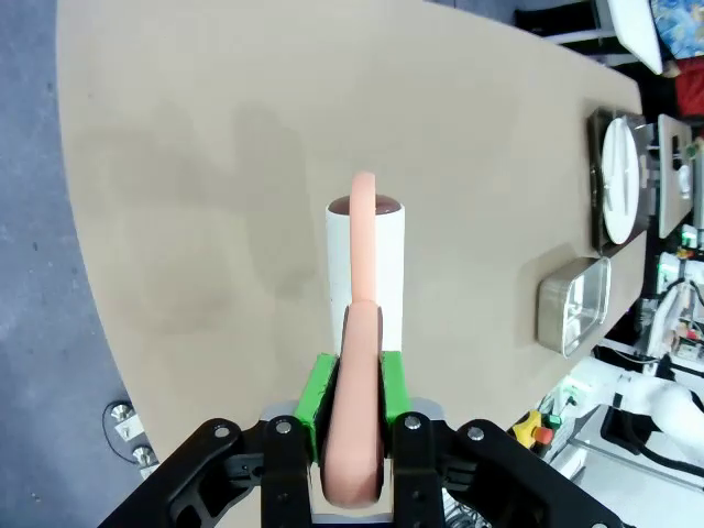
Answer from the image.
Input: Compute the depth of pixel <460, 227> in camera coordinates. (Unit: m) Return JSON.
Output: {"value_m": 0.423}
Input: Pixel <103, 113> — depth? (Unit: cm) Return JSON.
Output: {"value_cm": 21.4}
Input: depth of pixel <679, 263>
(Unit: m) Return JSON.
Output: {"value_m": 1.541}
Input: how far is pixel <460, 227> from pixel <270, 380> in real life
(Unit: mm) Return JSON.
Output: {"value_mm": 254}
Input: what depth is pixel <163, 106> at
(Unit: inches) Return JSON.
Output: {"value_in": 9.3}
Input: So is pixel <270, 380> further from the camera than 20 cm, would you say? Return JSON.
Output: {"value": true}
